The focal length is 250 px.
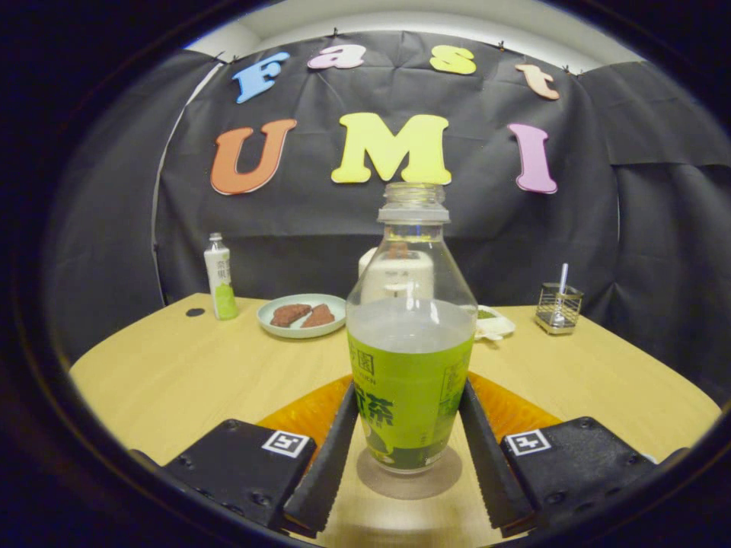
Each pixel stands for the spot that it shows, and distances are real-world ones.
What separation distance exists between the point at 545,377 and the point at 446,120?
32.14 inches

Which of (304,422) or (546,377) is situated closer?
(304,422)

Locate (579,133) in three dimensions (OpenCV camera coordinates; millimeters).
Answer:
(769, -640, 481)

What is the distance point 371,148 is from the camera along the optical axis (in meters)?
0.639

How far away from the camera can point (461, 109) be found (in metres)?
0.578

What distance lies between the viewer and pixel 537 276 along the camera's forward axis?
62.7cm

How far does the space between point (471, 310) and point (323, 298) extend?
0.526 metres

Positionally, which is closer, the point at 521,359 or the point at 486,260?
the point at 521,359

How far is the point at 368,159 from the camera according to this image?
646mm

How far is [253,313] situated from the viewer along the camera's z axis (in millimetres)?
555

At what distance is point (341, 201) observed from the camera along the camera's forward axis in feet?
2.173

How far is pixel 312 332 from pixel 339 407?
1.074 feet

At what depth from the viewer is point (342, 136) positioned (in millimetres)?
639

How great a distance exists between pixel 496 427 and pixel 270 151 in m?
0.867

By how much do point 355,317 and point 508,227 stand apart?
68.7 cm

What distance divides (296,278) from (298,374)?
0.426m

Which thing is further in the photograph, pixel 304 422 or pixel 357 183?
pixel 357 183

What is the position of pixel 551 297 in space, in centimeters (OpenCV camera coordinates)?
(38.5, 5.5, 40.2)

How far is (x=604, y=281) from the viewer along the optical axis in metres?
0.577

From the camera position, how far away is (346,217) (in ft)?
2.183

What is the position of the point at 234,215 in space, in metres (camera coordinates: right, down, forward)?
(-0.423, -0.212, 0.677)

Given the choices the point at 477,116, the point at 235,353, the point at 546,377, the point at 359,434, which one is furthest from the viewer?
the point at 477,116

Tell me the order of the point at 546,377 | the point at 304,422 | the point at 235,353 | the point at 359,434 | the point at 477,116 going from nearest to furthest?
the point at 304,422, the point at 359,434, the point at 546,377, the point at 235,353, the point at 477,116
